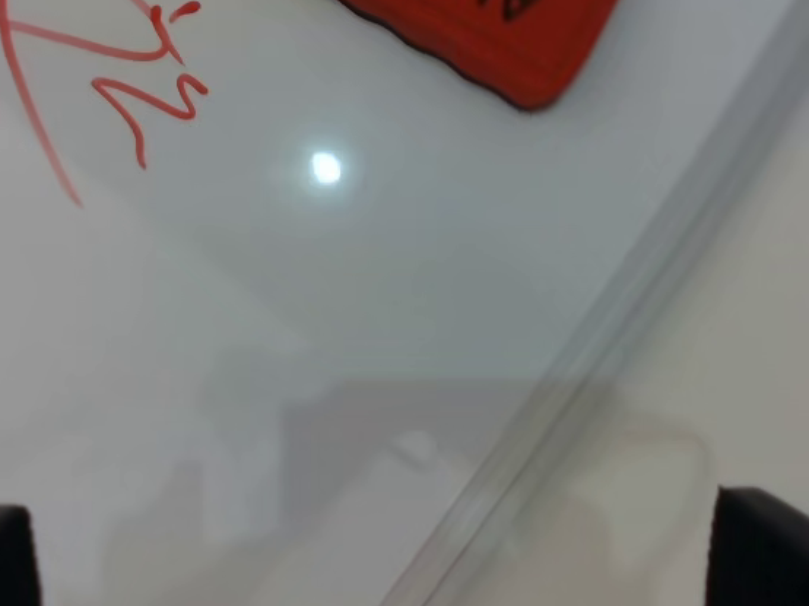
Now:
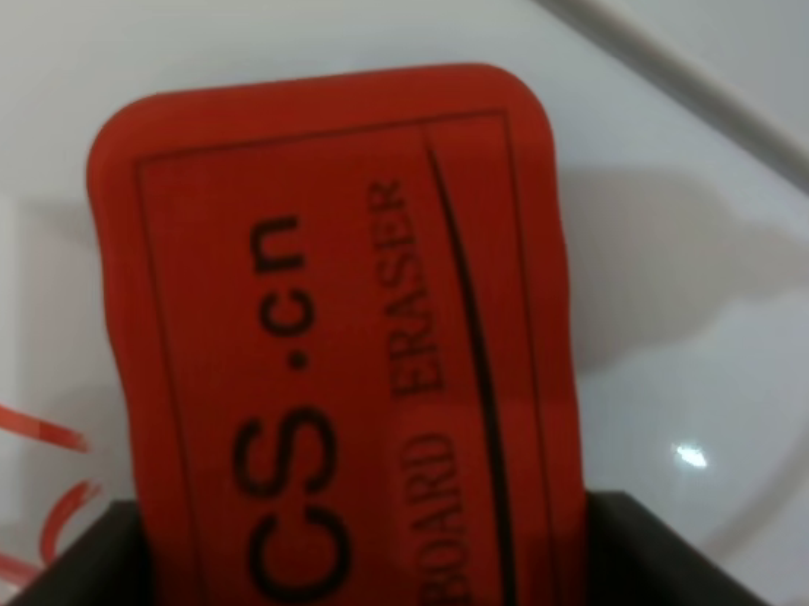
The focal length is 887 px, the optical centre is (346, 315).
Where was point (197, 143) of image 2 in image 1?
out of view
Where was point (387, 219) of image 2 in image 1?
out of view
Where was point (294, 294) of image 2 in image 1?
out of view
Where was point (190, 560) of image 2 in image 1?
out of view
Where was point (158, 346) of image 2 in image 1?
out of view
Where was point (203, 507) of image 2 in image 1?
out of view
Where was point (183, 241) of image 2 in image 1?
out of view
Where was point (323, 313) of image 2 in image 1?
out of view
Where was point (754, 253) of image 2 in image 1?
out of view
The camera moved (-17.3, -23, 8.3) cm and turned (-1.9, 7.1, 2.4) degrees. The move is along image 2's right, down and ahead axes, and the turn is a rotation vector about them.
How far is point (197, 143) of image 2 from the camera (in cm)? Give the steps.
Same point in image 1: out of view, so can't triangulate
Depth by eye ≈ 10.2 cm
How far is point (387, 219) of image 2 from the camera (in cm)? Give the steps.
Same point in image 1: out of view, so can't triangulate
Depth by eye ≈ 10.5 cm
